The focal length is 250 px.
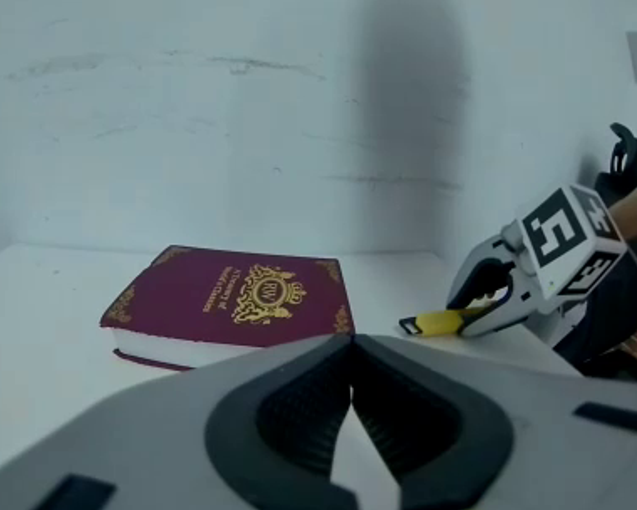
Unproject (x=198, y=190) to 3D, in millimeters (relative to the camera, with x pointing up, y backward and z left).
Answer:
(91, -359, 182)

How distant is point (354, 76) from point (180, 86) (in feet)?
0.838

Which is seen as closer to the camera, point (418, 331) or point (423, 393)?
point (423, 393)

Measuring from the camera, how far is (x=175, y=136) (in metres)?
0.317

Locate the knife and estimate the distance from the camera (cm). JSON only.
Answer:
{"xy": [436, 322], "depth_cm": 27.4}

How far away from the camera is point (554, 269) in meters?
0.162

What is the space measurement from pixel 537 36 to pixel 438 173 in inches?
17.24

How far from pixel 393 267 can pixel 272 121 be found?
1.001 ft

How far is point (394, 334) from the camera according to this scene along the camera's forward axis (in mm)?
287

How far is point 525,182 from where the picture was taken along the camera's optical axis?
0.478 meters

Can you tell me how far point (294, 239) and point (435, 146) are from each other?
300mm

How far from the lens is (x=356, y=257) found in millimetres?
447

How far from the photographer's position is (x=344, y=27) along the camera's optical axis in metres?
0.280

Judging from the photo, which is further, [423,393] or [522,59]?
[522,59]

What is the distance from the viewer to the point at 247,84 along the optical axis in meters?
0.301

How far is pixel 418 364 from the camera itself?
0.083 m

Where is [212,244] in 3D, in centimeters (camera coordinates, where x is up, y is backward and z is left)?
(1.4, -40.2, 17.2)

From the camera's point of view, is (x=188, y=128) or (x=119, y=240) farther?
(x=119, y=240)
